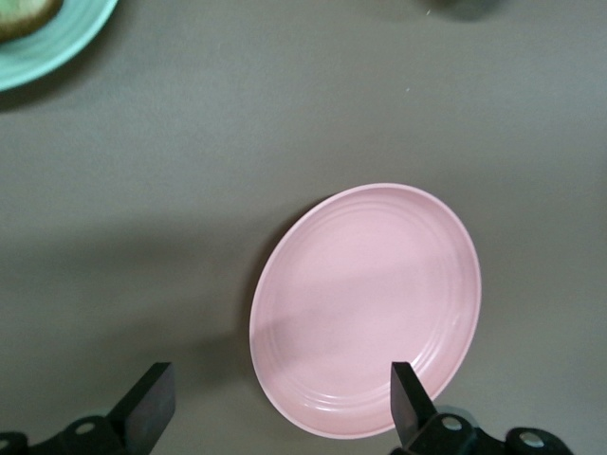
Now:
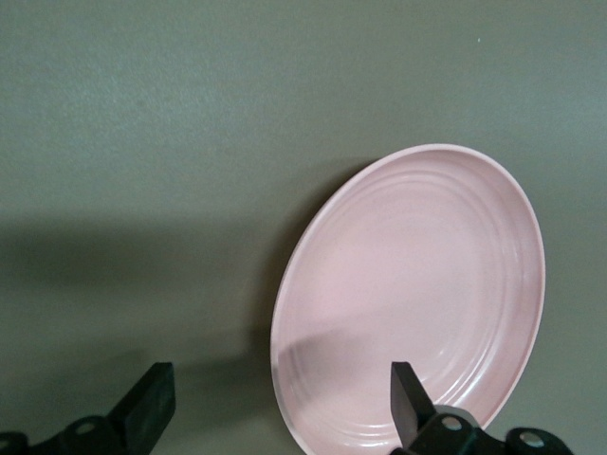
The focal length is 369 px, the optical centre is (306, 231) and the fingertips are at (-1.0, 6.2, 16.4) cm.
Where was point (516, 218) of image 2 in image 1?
[452, 233]
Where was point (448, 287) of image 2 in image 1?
[400, 285]
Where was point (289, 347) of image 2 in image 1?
[265, 326]
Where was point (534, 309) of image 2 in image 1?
[473, 304]
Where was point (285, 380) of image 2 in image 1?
[261, 353]
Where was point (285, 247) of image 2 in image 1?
[260, 257]
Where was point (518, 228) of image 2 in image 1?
[454, 241]
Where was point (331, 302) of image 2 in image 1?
[300, 294]
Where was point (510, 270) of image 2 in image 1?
[452, 272]
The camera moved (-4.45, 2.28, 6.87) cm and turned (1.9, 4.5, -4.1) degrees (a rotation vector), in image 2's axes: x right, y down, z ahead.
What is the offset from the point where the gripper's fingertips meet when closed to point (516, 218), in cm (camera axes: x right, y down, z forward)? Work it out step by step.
Match in image 1: (452, 233)
Lens distortion: small
Corrected for the turn = (452, 233) rotated by (-1.9, -4.5, 4.1) degrees = (419, 254)
Shift in x = 419 - 516 = -97 px
Pixels from centre = 419 - 306 = 113 px
Depth = (focal length · move right - pixels from centre · move ahead) / shift = (369 · (-4.45) - 113 · 6.87) / (-97) = (-1642.05 - 776.31) / (-97) = -2418.36 / (-97) = 24.9 cm
Right of the camera = (x - centre x) · depth / focal length = (516 - 306) · 24.9 / 369 = 14.2 cm
Down from the camera = (y - centre y) · depth / focal length = (218 - 231) · 24.9 / 369 = -0.9 cm
Offset = (right, down, depth) - fingertips = (14.2, -0.9, 24.9) - (-1.0, 6.2, 16.4) = (15.2, -7.1, 8.5) cm
Between the fingers? no
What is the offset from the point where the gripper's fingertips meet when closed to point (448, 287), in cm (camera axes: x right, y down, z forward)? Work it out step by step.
Match in image 1: (400, 285)
Lens distortion: small
Corrected for the turn = (400, 285) rotated by (-1.9, -4.5, 4.1) degrees = (366, 302)
Shift in x = 366 - 448 = -82 px
Pixels from centre = 366 - 306 = 60 px
Depth = (focal length · move right - pixels from centre · move ahead) / shift = (369 · (-4.45) - 60 · 6.87) / (-82) = (-1642.05 - 412.2) / (-82) = -2054.25 / (-82) = 25.1 cm
Right of the camera = (x - centre x) · depth / focal length = (448 - 306) · 25.1 / 369 = 9.7 cm
Down from the camera = (y - centre y) · depth / focal length = (287 - 231) · 25.1 / 369 = 3.8 cm
Offset = (right, down, depth) - fingertips = (9.7, 3.8, 25.1) - (-1.0, 6.2, 16.4) = (10.7, -2.4, 8.7) cm
Between the fingers? no
